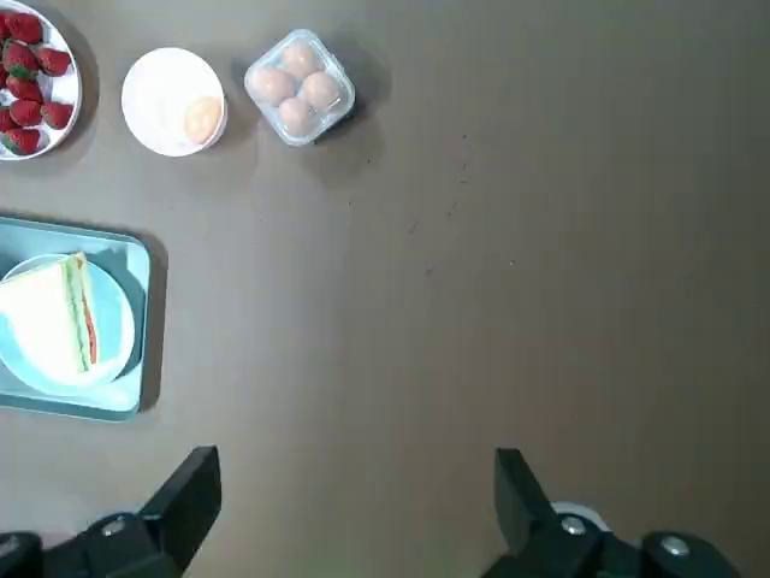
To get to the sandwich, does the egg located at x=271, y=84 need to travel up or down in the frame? down
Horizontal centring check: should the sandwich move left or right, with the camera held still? right
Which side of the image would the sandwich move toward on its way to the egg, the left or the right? right
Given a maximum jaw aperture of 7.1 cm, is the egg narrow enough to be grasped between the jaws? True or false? True
